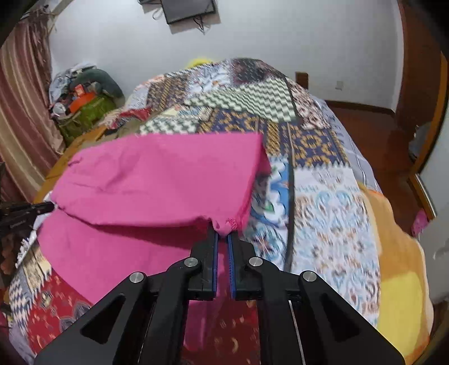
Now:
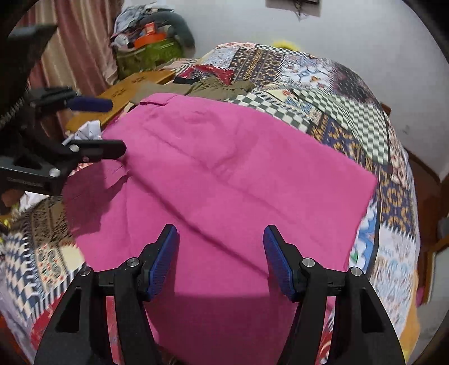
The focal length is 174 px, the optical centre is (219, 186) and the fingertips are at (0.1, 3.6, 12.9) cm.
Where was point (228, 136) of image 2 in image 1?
[115, 164]
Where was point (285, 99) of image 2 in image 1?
[177, 113]
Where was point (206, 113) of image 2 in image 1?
[103, 154]
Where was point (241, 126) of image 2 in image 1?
[126, 153]
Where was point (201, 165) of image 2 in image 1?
[100, 190]
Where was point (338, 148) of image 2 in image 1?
[231, 129]
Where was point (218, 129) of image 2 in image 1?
[110, 162]
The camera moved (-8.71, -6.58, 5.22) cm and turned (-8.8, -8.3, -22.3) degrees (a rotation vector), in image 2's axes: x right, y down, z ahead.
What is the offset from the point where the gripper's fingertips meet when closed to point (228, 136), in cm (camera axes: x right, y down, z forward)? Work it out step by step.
In image 1: (115, 164)
Lens distortion: too large to triangulate
Depth by eye: about 16.1 cm
Right of the camera = (x - centre x) * depth / focal length = (228 - 219) * 16.1 / 174 = 0.8 cm
Down from the camera = (y - centre y) * depth / focal length = (136 - 186) * 16.1 / 174 = -4.6 cm
From the fingertips = (right, down, depth) - fingertips = (0.8, -4.6, 16.1) - (0.1, 3.6, 12.9) = (0.7, -8.2, 3.2) cm
Between the fingers? no
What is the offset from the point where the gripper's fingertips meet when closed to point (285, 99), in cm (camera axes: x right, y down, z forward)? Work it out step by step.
In image 1: (177, 113)
Lens distortion: too large to triangulate
Depth by eye: about 27.0 cm
Right of the camera: about 12.0 cm
Down from the camera: about -15.8 cm
From the fingertips = (right, down, depth) - fingertips = (12.0, -15.8, 27.0) - (0.1, 3.6, 12.9) = (11.9, -19.4, 14.1) cm
Between the fingers? no
